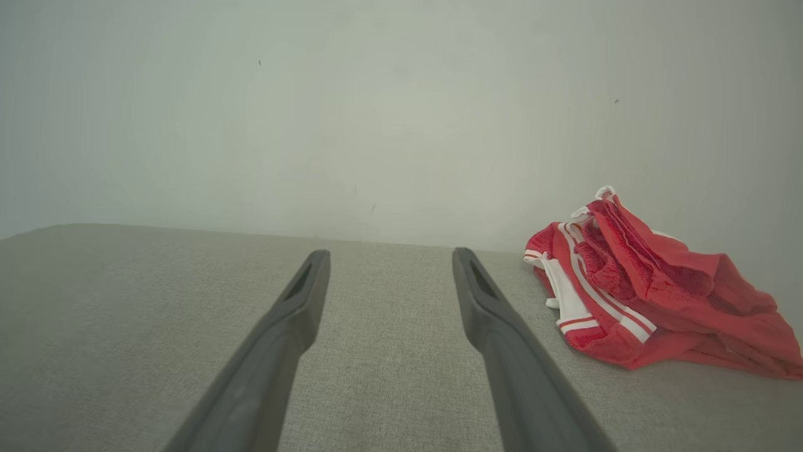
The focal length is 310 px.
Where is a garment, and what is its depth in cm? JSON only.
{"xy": [667, 297], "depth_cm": 24.0}
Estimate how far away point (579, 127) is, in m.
0.502
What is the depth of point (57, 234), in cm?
40.7
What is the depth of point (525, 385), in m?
0.065
